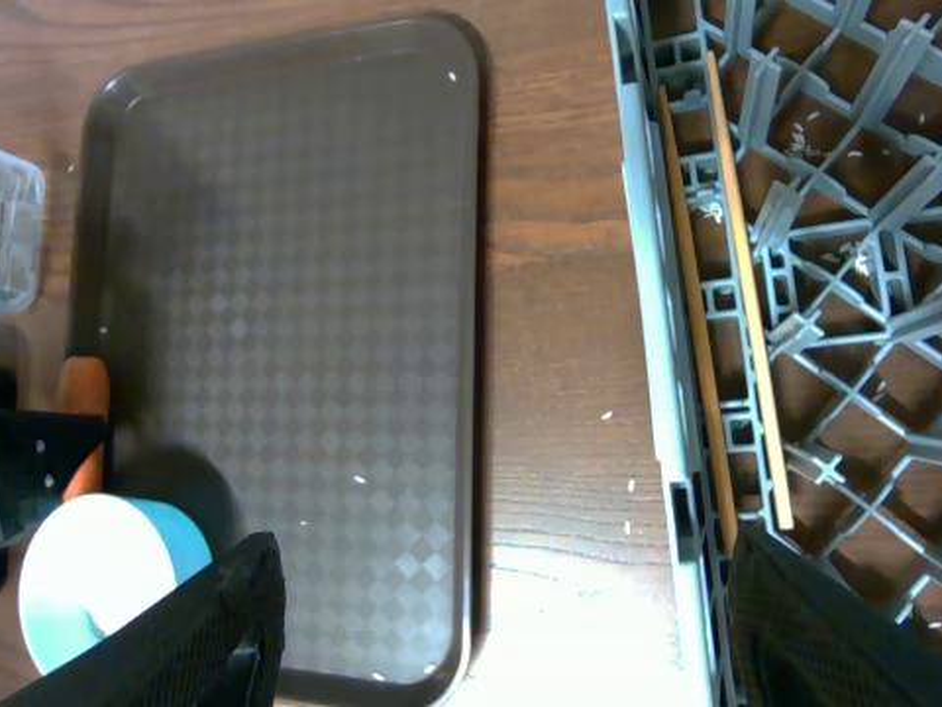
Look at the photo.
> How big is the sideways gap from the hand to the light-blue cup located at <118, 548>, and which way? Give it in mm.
left 260
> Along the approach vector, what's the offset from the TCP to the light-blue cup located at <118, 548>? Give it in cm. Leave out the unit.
24.9
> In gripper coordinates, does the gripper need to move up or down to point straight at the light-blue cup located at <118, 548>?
down
